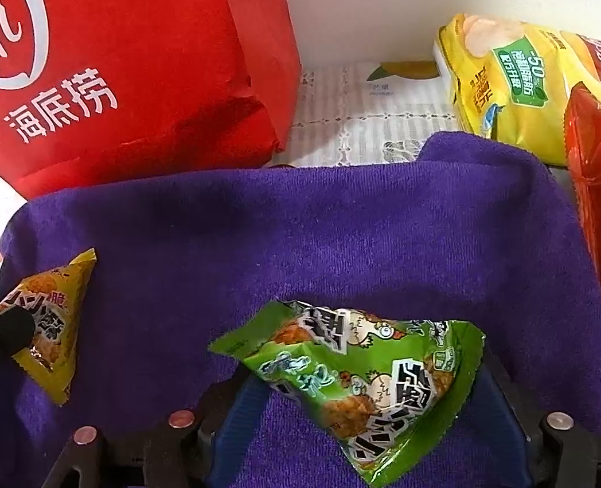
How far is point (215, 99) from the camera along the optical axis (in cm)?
15.0

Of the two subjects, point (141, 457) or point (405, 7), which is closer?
point (141, 457)

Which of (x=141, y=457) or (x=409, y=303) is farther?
(x=409, y=303)

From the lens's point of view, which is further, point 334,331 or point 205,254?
point 205,254

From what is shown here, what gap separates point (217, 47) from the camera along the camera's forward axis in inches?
4.95

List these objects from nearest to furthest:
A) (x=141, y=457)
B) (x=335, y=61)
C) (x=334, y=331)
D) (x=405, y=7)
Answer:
(x=141, y=457)
(x=334, y=331)
(x=405, y=7)
(x=335, y=61)

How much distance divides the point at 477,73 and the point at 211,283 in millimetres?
176

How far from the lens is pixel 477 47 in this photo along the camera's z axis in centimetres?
15.8

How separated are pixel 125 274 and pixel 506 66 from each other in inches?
9.21

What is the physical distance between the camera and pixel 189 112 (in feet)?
0.508

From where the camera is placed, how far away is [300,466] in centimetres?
12.4

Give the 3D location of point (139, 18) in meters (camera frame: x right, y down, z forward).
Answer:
(-0.068, -0.087, 0.107)

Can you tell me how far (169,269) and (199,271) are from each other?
0.020 metres

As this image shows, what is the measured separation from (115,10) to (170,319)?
14.3 centimetres

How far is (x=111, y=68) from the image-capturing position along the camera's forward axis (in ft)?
0.414

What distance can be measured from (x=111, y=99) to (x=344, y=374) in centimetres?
15.6

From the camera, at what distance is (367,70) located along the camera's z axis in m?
0.238

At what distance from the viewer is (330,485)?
0.117 m

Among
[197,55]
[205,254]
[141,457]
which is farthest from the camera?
[205,254]

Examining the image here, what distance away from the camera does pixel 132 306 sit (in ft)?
0.577

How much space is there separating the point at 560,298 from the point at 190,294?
0.535 feet

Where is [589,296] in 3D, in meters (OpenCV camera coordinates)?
(0.103, 0.019, 0.095)

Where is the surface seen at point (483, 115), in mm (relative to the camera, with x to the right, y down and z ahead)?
(87, -65, 149)
